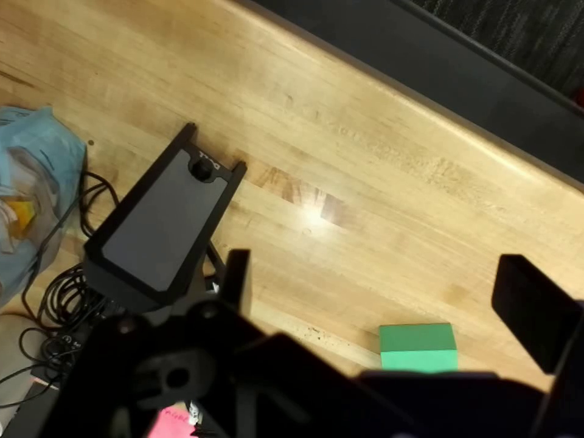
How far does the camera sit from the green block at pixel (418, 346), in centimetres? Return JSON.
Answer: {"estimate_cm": 45.6}
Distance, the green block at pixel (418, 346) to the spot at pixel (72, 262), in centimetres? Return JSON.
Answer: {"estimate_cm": 38.4}
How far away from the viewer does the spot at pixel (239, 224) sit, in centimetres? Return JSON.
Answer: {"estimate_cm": 43.7}
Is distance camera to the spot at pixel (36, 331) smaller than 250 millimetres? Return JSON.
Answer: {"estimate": false}
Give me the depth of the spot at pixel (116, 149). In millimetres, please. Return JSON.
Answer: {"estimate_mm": 415}
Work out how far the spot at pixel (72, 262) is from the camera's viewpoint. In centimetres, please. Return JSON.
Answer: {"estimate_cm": 49.7}
